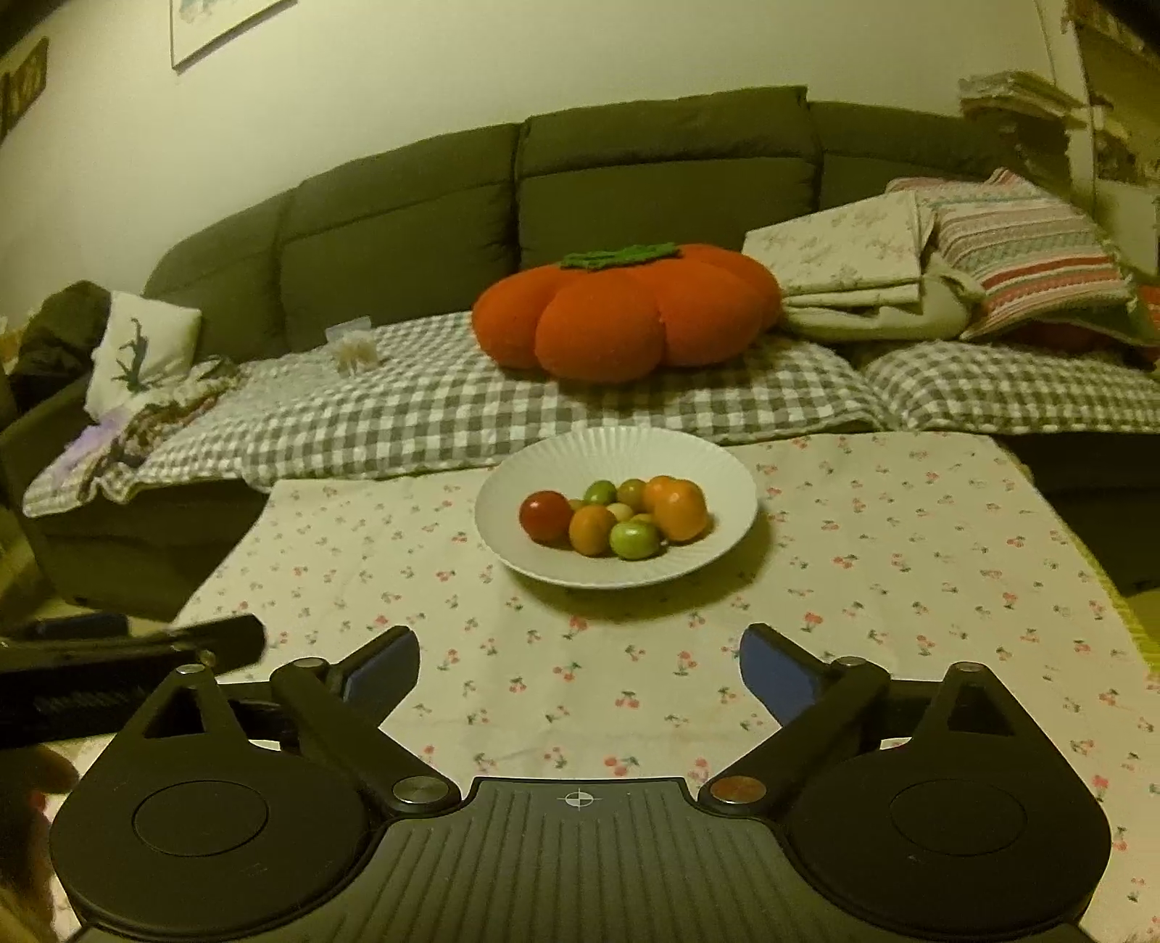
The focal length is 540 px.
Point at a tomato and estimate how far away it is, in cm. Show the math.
Pixel: (545, 512)
Edge pixels: (518, 517), (572, 517)
Size in the image = 572 − 518 = 54 px
Actual size ≈ 3.8 cm
Depth = focal length × actual size ÷ size in the image = 540 × 3.8 ÷ 54 = 38.0 cm
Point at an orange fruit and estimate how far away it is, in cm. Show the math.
Pixel: (678, 512)
Edge pixels: (664, 490), (700, 533)
Size in the image = √((700 − 664)² + (533 − 490)²) = 56 px
Actual size ≈ 3.8 cm
Depth = focal length × actual size ÷ size in the image = 540 × 3.8 ÷ 56 = 36.6 cm
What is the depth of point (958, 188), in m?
0.575
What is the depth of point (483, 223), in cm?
95.0
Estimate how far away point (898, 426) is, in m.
0.480
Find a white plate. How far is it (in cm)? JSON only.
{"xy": [565, 463], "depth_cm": 47.0}
